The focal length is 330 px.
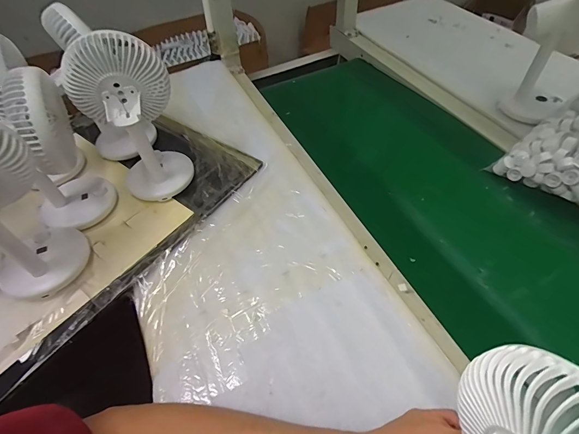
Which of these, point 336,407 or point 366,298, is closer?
point 336,407

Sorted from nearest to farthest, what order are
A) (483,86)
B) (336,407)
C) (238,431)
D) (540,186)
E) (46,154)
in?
(238,431)
(336,407)
(46,154)
(540,186)
(483,86)

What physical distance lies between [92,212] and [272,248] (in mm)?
295

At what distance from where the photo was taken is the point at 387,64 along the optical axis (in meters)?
0.835

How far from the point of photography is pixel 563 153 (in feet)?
1.572

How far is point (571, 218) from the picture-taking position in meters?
0.511

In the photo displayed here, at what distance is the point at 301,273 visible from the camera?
0.455m

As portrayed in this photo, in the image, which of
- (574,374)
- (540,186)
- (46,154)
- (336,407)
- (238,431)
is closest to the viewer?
(574,374)

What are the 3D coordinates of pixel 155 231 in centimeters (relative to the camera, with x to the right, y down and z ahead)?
(-20.7, 2.2, 50.7)

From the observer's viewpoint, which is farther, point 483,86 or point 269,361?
point 483,86

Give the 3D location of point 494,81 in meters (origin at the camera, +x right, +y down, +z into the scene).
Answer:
(0.455, -0.301, 0.730)

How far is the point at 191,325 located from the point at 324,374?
6.98 inches

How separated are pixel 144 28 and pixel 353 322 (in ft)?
5.939

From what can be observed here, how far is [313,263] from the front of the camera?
46.1 cm

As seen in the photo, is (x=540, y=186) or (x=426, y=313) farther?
(x=540, y=186)

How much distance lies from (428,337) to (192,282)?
311 mm

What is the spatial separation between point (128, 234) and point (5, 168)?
187 millimetres

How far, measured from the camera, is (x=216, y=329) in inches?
16.39

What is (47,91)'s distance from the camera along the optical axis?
0.387 m

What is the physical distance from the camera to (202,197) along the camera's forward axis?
55.2 cm

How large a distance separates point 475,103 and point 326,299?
566 mm

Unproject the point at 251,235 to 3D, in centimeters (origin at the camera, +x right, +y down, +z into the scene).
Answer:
(-5.8, 2.9, 49.9)

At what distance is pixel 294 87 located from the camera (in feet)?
2.674
